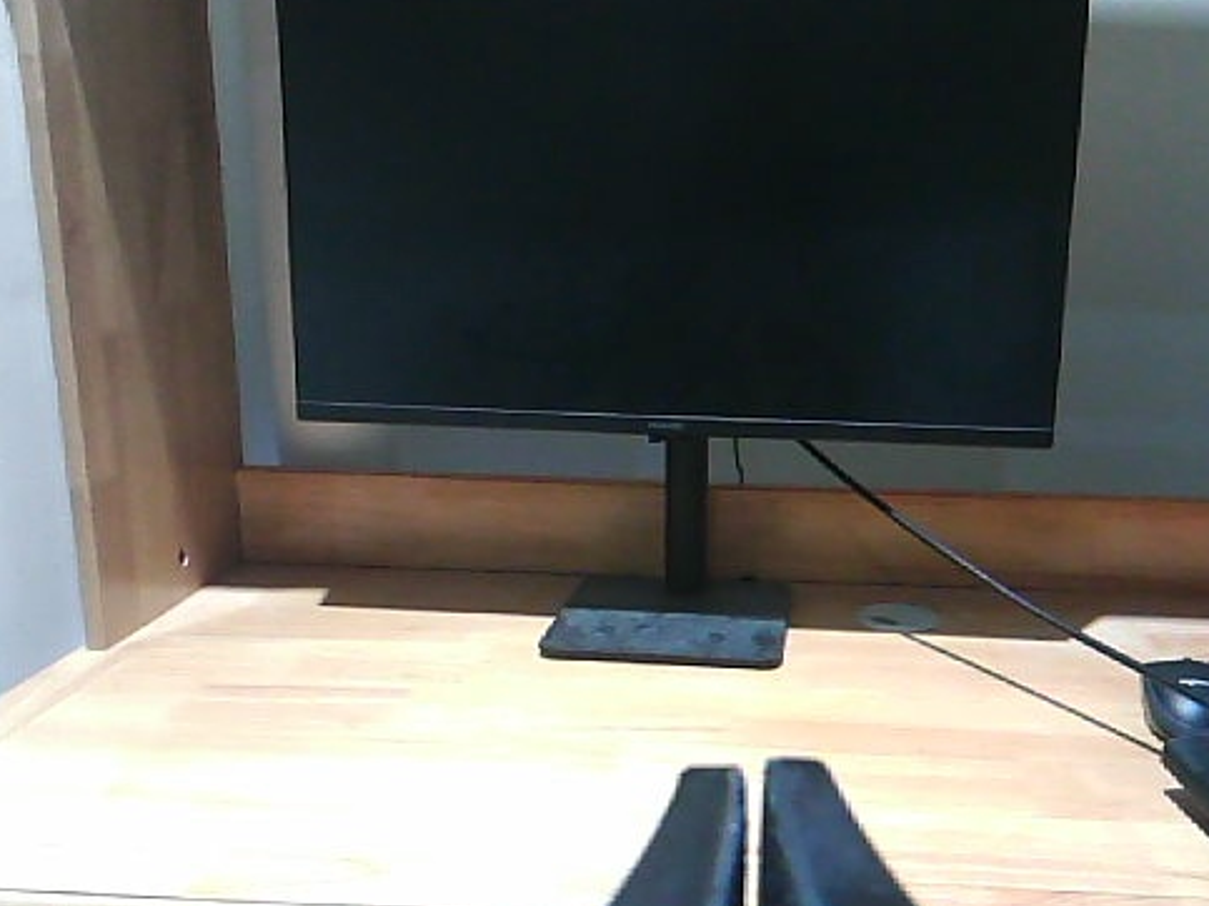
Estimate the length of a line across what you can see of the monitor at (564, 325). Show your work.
Actual span ≈ 54.9 cm
Opposite edges: (294, 325), (1062, 325)
Span in the image = 1062 - 294 = 768 px
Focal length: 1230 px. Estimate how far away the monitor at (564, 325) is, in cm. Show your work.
Distance from the camera = focal length · actual span / span in the image = 1230 · 54.9 / 768 = 87.9 cm
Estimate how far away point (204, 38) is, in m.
0.948
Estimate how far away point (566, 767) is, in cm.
71.0
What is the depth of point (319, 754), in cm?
71.3
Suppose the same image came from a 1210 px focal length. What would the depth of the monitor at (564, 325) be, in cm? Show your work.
Distance from the camera = focal length · actual span / span in the image = 1210 · 54.9 / 768 = 86.5 cm
